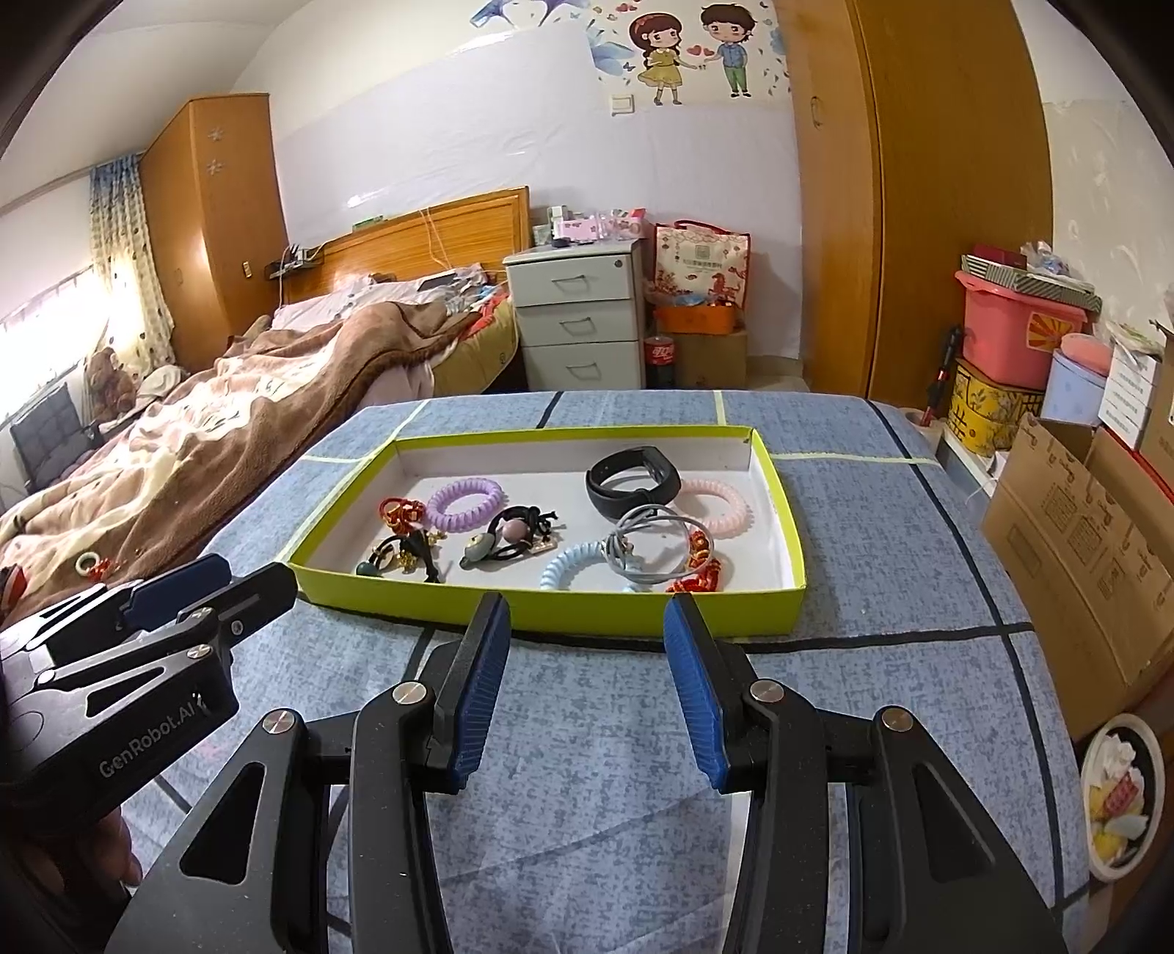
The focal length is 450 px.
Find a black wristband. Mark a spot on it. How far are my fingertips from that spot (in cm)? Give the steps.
Where the fingertips would meet: pixel (587, 618), depth ≈ 12.9 cm
Black wristband: pixel (609, 501), depth ≈ 26.1 cm
Forward = object depth - fingertip depth = 26.1 - 12.9 = 13.2 cm
Right of the fingertips ≈ 1.3 cm
Down from the fingertips ≈ -3.2 cm
Total distance = √(forward² + right² + down²) = √(13.2² + 1.3² + (-3.2)²) = 13.6 cm
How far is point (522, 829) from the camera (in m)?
0.13
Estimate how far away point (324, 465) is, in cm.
38.8
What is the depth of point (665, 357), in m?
1.48
